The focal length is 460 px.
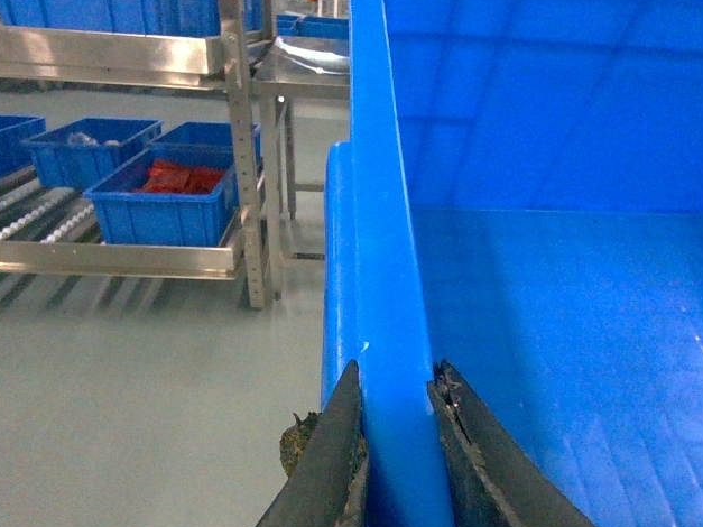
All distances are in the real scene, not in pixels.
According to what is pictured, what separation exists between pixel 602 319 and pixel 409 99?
0.605 feet

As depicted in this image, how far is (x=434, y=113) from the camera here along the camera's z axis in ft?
0.837

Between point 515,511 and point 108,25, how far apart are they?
3.886 feet

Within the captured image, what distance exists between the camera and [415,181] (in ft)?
0.992

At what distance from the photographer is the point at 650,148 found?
285mm

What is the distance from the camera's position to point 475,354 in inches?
10.44

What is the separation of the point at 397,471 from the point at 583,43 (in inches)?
9.05

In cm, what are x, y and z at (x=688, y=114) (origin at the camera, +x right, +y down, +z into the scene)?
(19.3, -8.5, 25.7)

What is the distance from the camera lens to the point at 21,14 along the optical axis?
37.89 inches

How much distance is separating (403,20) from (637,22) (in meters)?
0.112

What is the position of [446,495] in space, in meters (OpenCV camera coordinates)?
(0.016, 0.039, 0.075)

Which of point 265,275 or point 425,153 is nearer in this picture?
point 425,153

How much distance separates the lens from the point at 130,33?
97.8 centimetres

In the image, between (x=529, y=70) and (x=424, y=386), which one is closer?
(x=424, y=386)

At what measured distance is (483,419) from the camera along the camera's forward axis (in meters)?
0.075

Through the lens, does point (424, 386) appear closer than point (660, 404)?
Yes

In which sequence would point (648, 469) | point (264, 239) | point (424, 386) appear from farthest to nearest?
point (264, 239) > point (648, 469) > point (424, 386)

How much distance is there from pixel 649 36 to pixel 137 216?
1.234m

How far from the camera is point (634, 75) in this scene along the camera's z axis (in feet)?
0.770

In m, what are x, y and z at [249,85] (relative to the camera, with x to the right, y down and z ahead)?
(-0.259, -0.454, 1.170)

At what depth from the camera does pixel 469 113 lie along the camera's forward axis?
0.256m

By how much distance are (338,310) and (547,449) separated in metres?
0.175

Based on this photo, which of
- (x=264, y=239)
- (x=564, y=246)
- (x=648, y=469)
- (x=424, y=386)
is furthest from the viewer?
(x=264, y=239)
